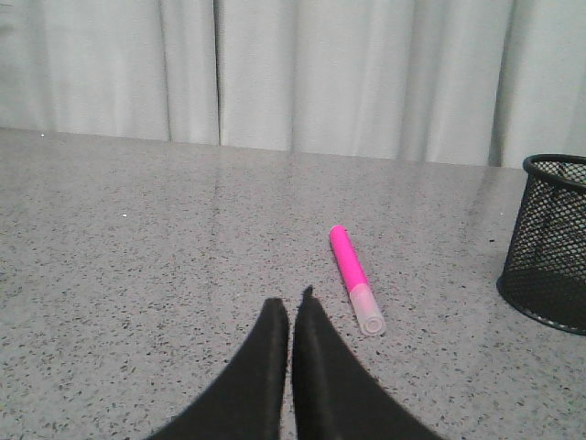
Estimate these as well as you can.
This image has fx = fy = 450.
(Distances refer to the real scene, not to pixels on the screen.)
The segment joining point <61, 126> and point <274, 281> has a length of 49.3 cm.
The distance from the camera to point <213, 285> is 30.7 cm.
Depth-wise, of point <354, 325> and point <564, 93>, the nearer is point <354, 325>.
